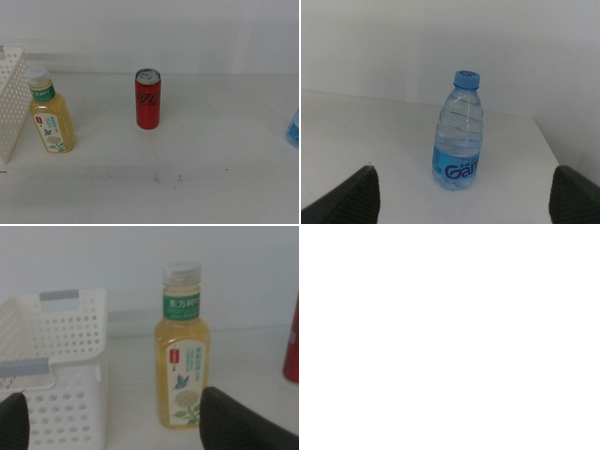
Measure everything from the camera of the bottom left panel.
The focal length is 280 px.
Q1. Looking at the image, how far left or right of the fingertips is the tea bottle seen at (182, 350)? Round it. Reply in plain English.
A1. About 8 cm right, I think.

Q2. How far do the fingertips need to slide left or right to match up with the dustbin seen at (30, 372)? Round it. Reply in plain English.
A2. 8 cm left, more or less.

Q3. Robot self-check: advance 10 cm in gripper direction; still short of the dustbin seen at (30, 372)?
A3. Yes.

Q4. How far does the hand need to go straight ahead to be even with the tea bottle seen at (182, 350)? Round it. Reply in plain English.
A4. About 18 cm, forward only.

